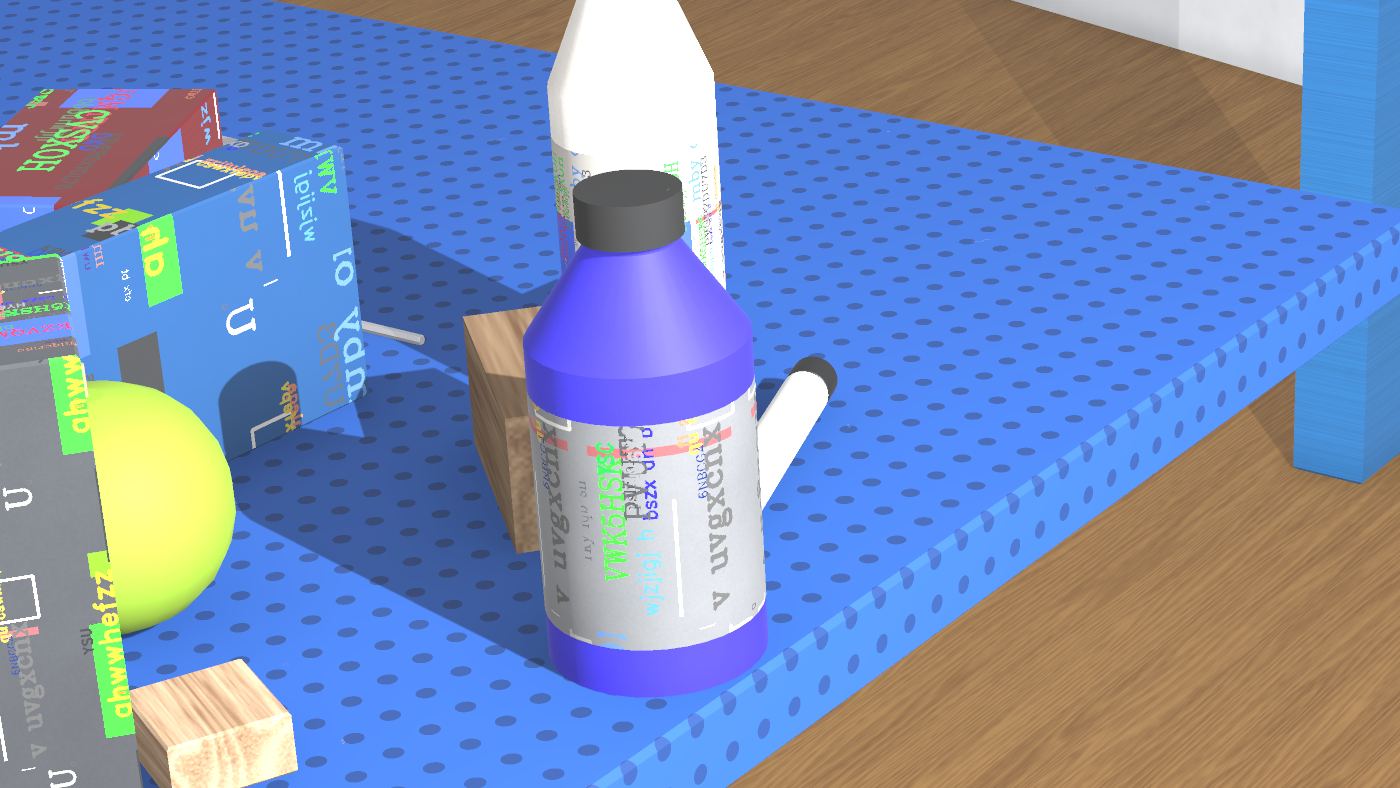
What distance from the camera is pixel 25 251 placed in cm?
96.2

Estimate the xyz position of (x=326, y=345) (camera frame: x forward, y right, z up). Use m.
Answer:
(1.053, -0.127, 0.017)

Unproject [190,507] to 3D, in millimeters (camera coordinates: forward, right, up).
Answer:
(892, -147, -33)

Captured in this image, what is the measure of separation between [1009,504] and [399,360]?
24.6cm

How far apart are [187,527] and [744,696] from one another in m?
0.168

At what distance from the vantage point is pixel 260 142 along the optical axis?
1046 millimetres

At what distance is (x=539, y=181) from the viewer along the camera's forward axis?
1267 millimetres

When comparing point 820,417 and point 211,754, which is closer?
point 211,754

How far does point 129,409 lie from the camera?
89.7cm

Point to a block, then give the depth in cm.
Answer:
[213,729], 82.7 cm

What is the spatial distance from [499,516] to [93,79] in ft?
1.743

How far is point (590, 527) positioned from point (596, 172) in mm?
173

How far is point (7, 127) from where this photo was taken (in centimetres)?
112.0

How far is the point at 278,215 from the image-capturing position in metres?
1.022

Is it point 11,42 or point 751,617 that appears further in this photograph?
point 11,42

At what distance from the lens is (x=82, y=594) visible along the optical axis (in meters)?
0.671

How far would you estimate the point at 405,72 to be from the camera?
1.413m

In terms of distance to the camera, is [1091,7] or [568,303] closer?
[568,303]
